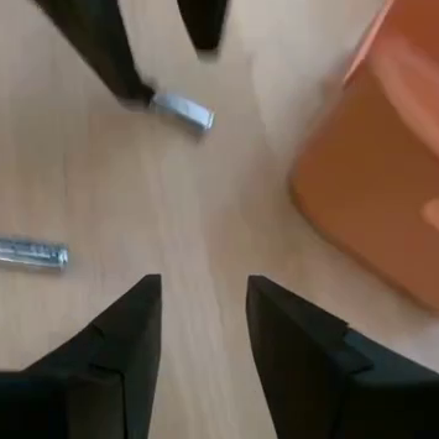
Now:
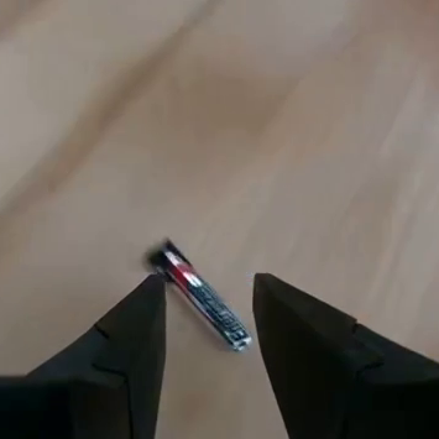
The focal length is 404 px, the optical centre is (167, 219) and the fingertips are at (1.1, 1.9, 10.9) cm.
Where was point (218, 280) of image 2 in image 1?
[15, 226]
